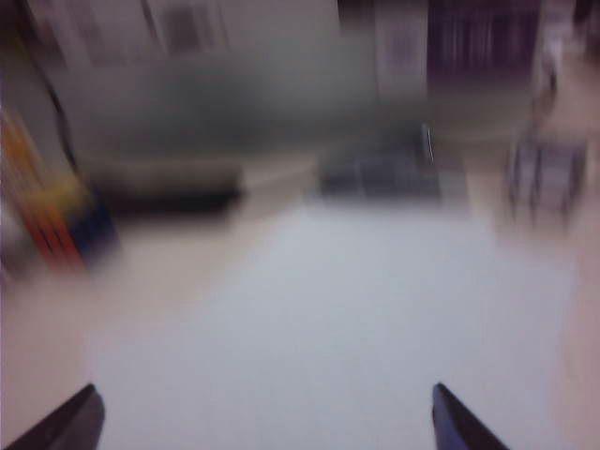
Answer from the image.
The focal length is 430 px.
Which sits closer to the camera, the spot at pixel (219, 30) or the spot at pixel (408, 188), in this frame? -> I'd say the spot at pixel (408, 188).
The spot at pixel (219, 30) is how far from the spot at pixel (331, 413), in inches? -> About 23 inches.
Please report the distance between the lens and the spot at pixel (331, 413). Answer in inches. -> 11 inches or so.
